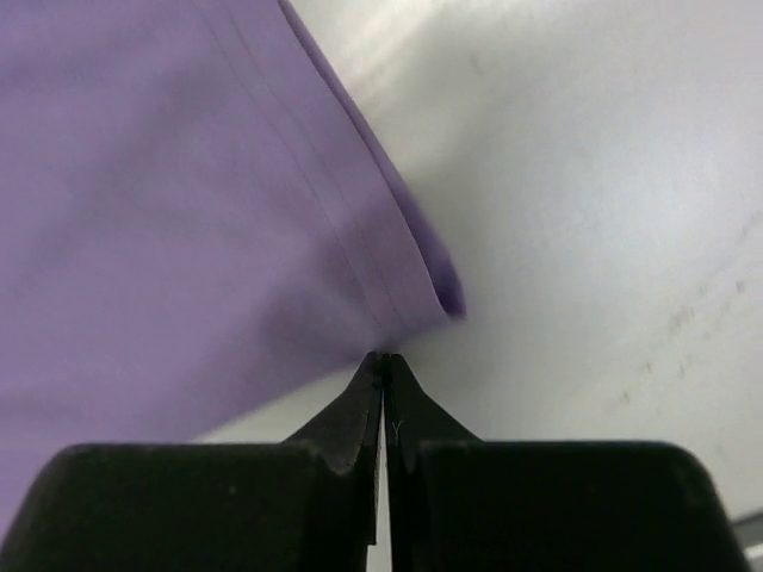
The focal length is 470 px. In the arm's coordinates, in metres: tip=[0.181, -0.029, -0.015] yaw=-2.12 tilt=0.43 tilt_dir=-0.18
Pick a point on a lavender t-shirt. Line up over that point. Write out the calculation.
Lavender t-shirt: at (216, 238)
Spot straight below the gripper: (377, 364)
Offset right in the image ≈ -0.047 m
Offset up in the image ≈ 0.040 m
Image right, in the arm's axes = (cos(yaw), sin(yaw)) = (cos(-2.12), sin(-2.12)) = (-0.522, -0.853)
Image up, in the arm's axes = (-sin(yaw), cos(yaw)) = (0.853, -0.522)
Move = offset right × image right + offset up × image up = -0.047 × (-0.522, -0.853) + 0.040 × (0.853, -0.522) = (0.059, 0.019) m
Target = tip + move = (0.181, -0.029) + (0.059, 0.019) = (0.240, -0.010) m
Length of the move = √(0.059² + 0.019²) = 0.062 m
Lined up to begin with (within 0.02 m)? 0.062 ≥ 0.02, so no
